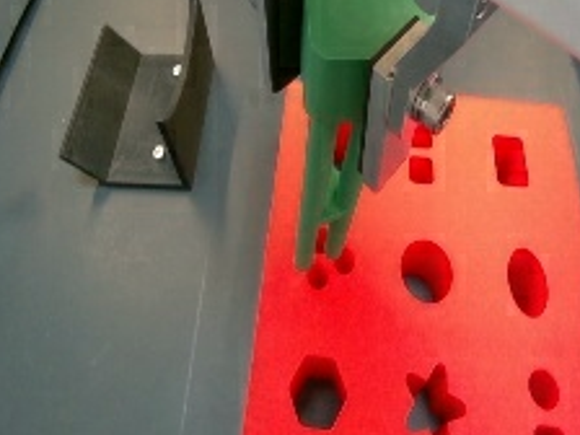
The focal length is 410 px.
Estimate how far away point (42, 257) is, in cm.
34.1
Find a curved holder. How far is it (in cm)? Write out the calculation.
Location: (138, 120)
Edge pixels: (90, 73), (205, 94)
Apparent size = √((205 − 90)² + (94 − 73)²) = 117 px
Physical size ≈ 10.8 cm
Depth = focal length × physical size / apparent size = 410 × 10.8 / 117 = 37.8 cm
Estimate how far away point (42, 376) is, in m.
0.304
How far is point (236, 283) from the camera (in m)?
0.330
